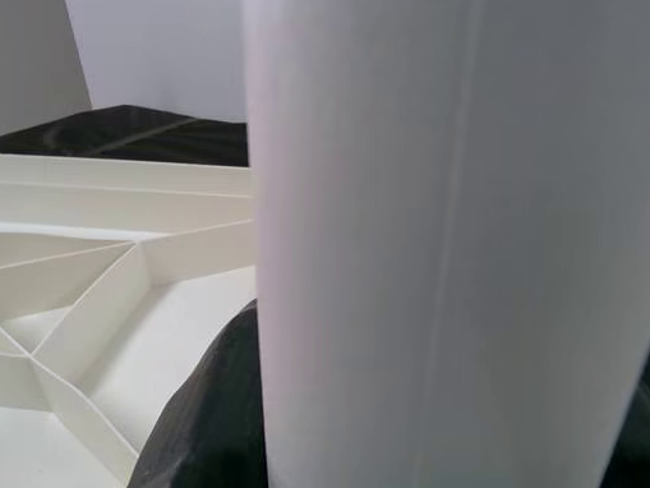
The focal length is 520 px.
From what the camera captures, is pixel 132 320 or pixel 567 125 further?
pixel 132 320

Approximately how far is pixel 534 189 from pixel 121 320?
29.6 cm

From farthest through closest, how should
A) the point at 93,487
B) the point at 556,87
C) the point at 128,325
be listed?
the point at 128,325 > the point at 93,487 > the point at 556,87

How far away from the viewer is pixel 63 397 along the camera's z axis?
243 mm

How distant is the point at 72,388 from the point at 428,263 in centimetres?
23.0

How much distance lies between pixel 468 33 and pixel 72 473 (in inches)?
9.36

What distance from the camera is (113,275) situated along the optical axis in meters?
0.312

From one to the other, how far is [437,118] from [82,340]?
0.280 m

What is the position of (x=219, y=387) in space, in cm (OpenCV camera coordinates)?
(-1.3, 1.8, 6.3)

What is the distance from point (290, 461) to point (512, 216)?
0.034 meters

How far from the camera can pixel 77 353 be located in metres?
0.273

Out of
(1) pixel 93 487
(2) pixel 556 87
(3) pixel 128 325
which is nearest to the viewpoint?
(2) pixel 556 87

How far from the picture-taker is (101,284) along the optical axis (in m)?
0.303

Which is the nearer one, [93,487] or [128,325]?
[93,487]

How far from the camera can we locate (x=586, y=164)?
4.4 cm

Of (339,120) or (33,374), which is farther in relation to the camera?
(33,374)

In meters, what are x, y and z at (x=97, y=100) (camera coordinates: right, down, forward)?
(-0.360, -0.228, 0.844)

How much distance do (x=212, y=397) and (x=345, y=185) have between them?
3.2cm

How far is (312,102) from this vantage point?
0.156 ft

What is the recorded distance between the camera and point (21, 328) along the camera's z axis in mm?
297

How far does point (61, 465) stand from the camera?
22.0 cm

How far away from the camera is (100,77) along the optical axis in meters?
0.832

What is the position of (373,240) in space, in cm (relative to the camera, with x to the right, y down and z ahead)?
(0.5, 0.0, 4.9)
